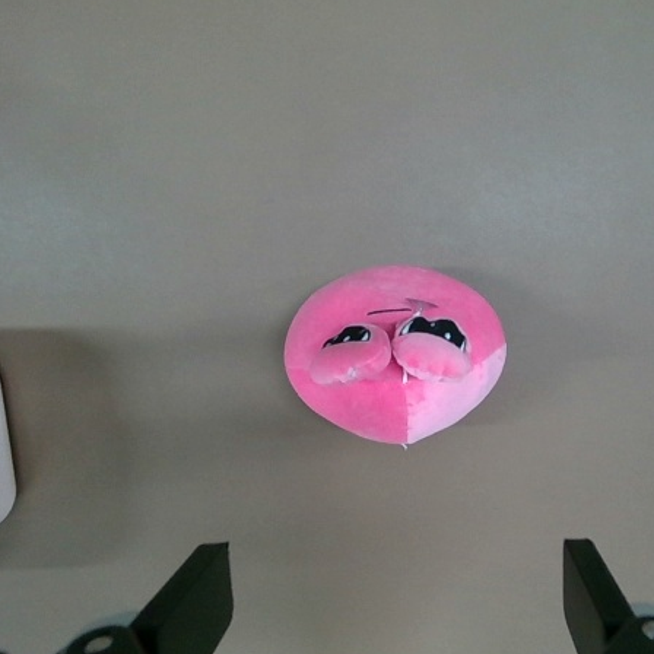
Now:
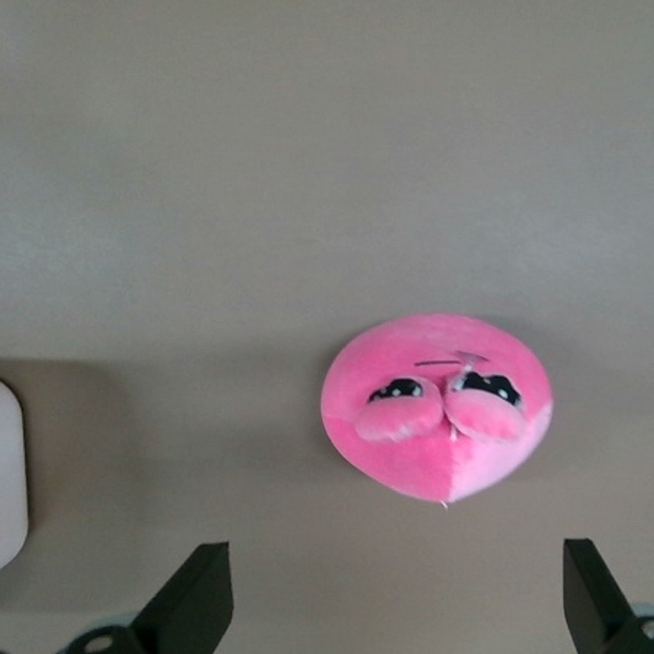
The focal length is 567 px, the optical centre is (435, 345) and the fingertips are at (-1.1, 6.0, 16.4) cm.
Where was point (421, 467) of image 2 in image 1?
[377, 411]
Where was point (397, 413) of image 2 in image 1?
[346, 357]
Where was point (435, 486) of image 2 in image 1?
[393, 428]
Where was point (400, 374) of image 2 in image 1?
[353, 322]
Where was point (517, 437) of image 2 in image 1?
[461, 375]
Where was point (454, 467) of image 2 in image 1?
[408, 409]
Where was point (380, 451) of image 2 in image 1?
[338, 397]
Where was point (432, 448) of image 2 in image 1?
[386, 392]
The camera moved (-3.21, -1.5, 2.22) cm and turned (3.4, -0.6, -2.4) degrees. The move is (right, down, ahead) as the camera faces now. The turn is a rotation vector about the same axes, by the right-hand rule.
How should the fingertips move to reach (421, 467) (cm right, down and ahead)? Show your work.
Same point in image 1: (377, 411)
Lens distortion: small
Corrected for the turn = (377, 411) rotated by (-3.4, 0.6, 2.4) degrees = (379, 443)
Shift in x = 379 - 421 = -42 px
Pixels from centre = 379 - 435 = -56 px
Depth = (focal length × move right - pixels from centre × move ahead) / shift = (567 × (-3.21) - (-56) × 2.22) / (-42) = (-1820.07 - (-124.32)) / (-42) = -1695.75 / (-42) = 40.4 cm
Right of the camera = (x - centre x) × depth / focal length = (421 - 435) × 40.4 / 567 = -1.0 cm
Down from the camera = (y - centre y) × depth / focal length = (467 - 345) × 40.4 / 567 = 8.7 cm
Offset = (right, down, depth) - fingertips = (-1.0, 8.7, 40.4) - (-1.1, 6.0, 16.4) = (0.1, 2.7, 24.0) cm
If I closed now, would that point be between the fingertips? no
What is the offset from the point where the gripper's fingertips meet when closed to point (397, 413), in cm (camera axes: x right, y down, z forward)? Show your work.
Same point in image 1: (346, 357)
Lens distortion: small
Corrected for the turn = (346, 357) rotated by (-3.4, 0.6, 2.4) degrees = (351, 387)
Shift in x = 351 - 397 = -46 px
Pixels from centre = 351 - 435 = -84 px
Depth = (focal length × move right - pixels from centre × move ahead) / shift = (567 × (-3.21) - (-84) × 2.22) / (-46) = (-1820.07 - (-186.48)) / (-46) = -1633.59 / (-46) = 35.5 cm
Right of the camera = (x - centre x) × depth / focal length = (397 - 435) × 35.5 / 567 = -2.4 cm
Down from the camera = (y - centre y) × depth / focal length = (413 - 345) × 35.5 / 567 = 4.3 cm
Offset = (right, down, depth) - fingertips = (-2.4, 4.3, 35.5) - (-1.1, 6.0, 16.4) = (-1.3, -1.7, 19.1) cm
If I closed now, would that point be between the fingertips? no
